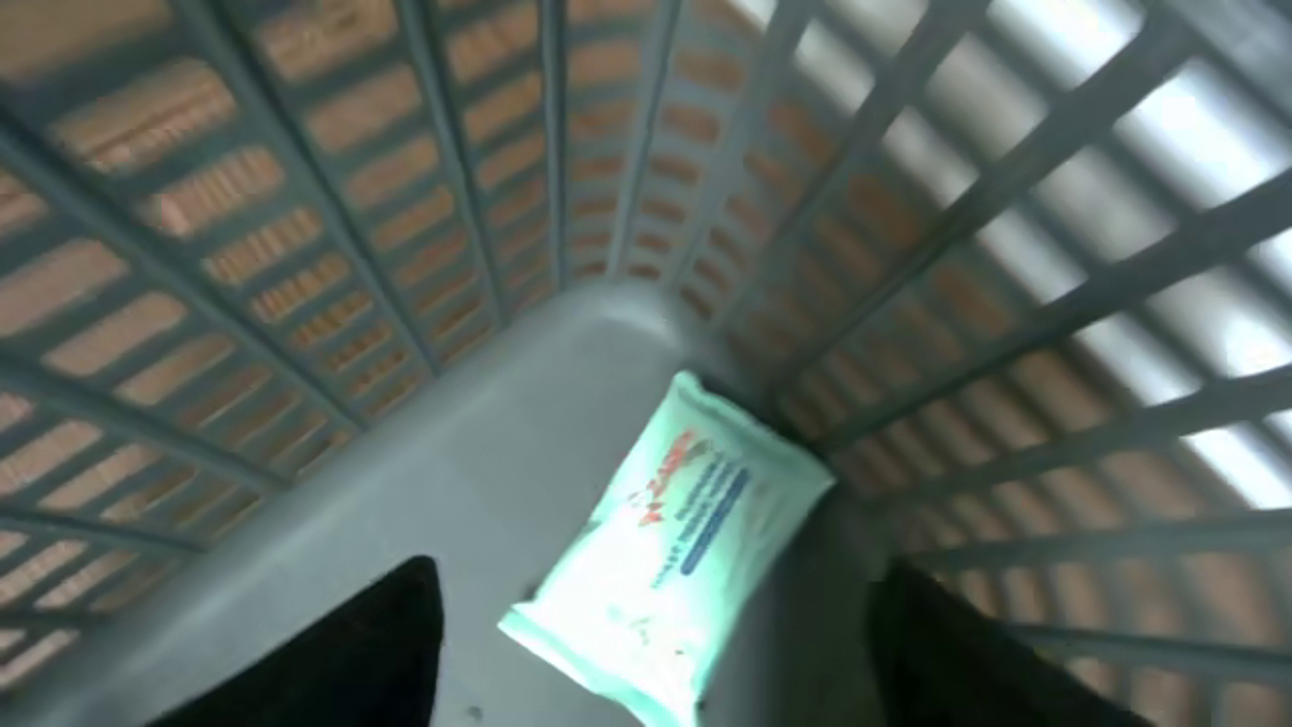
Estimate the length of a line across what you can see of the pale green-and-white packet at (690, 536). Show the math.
Actual size ≈ 12.5 cm
Opposite edges: (588, 689), (765, 426)
Apparent size = sqrt((765 - 588)^2 + (689 - 426)^2) = 317 px
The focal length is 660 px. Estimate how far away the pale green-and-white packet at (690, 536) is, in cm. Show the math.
Distance from the camera = focal length * actual size / apparent size = 660 * 12.5 / 317 = 26.0 cm
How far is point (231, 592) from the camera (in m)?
0.255
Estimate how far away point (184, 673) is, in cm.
24.4
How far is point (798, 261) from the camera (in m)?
0.231
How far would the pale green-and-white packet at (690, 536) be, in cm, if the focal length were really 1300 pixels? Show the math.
Distance from the camera = focal length * actual size / apparent size = 1300 * 12.5 / 317 = 51.3 cm
